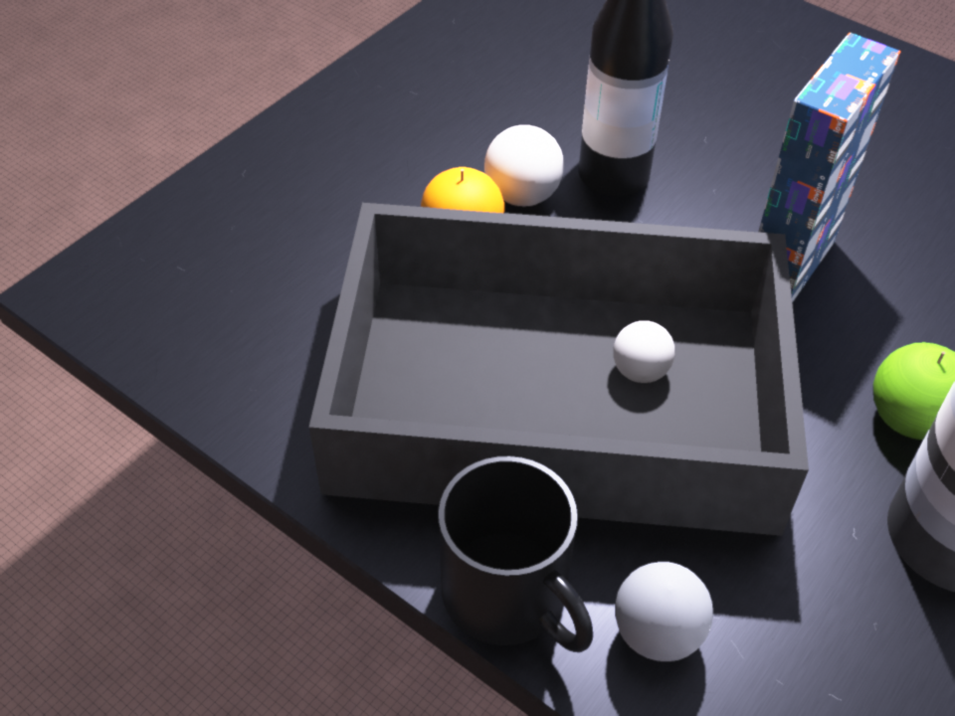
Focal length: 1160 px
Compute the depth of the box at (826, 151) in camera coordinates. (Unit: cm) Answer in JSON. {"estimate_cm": 75.2}
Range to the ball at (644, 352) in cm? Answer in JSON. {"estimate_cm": 78.7}
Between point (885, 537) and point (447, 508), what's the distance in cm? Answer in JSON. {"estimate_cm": 29.1}
